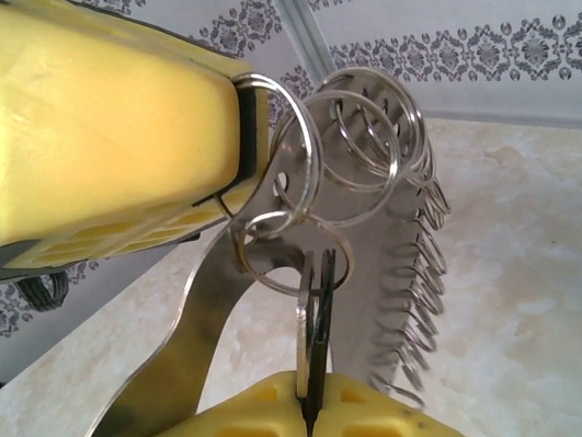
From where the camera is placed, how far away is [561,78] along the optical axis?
46.3cm

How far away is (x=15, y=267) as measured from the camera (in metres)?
0.079

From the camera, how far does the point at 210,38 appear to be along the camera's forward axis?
0.699 metres

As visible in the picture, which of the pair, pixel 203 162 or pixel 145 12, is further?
pixel 145 12

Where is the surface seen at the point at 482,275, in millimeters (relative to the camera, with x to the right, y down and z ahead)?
(164, 49, 360)

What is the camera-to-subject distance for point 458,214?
432 millimetres

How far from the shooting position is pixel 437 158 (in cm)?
53.0

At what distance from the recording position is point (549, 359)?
0.278m

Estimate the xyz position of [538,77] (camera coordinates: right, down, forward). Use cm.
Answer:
(28.4, -16.2, 48.5)

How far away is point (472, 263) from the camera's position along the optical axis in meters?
0.375

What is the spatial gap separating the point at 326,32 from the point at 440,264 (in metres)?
0.508

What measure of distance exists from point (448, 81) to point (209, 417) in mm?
615

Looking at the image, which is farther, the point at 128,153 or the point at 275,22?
the point at 275,22

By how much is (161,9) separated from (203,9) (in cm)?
6.4

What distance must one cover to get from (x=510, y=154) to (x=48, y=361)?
65.8cm

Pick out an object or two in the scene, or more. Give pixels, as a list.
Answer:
- small black-headed silver key (314, 310)

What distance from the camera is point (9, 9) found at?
0.191 feet

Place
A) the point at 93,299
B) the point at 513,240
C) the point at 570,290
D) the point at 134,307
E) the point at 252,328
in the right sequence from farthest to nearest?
the point at 93,299, the point at 134,307, the point at 252,328, the point at 513,240, the point at 570,290
